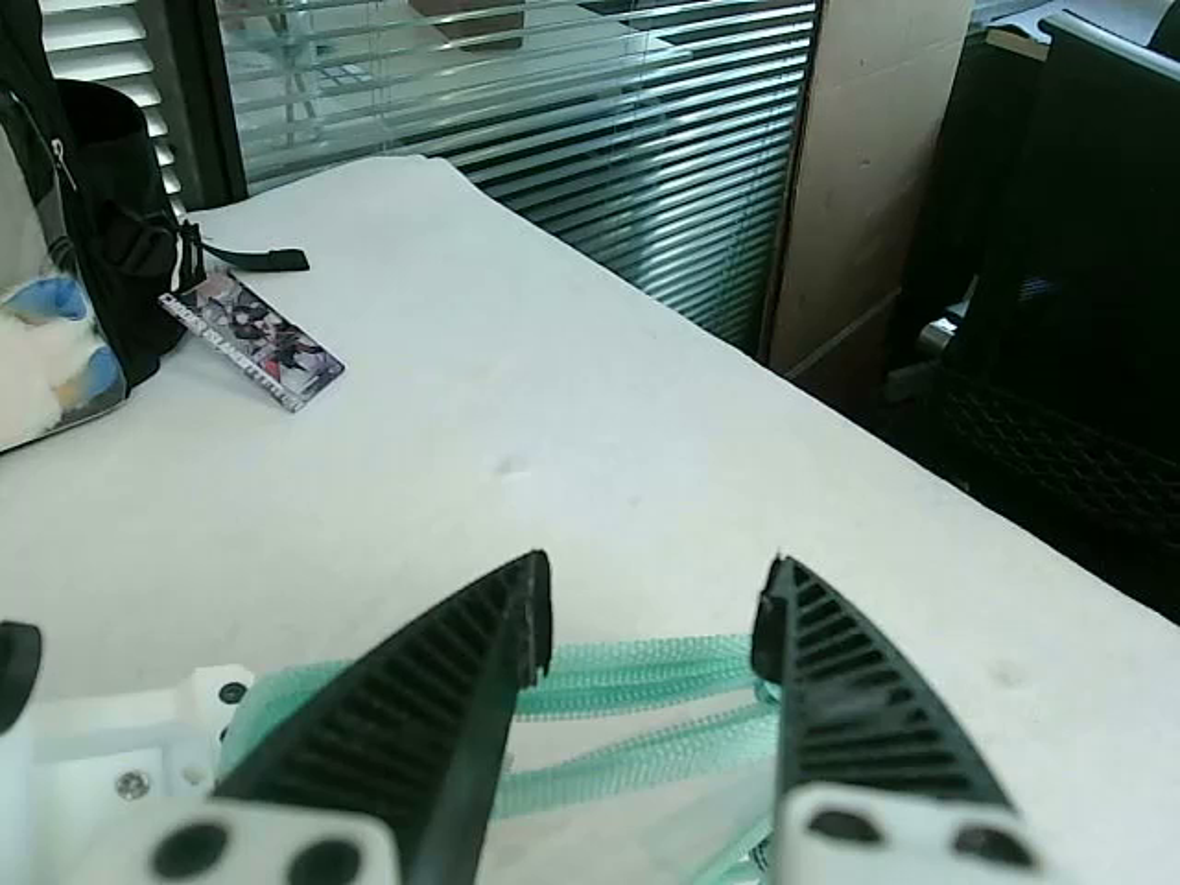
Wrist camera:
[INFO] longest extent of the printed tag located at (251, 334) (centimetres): 9
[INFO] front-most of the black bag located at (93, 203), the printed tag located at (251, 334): black bag
